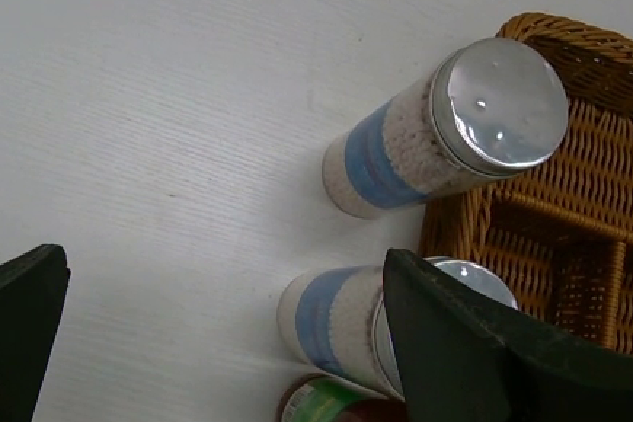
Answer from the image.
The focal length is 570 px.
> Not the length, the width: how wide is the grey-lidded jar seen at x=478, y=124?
5.4 cm
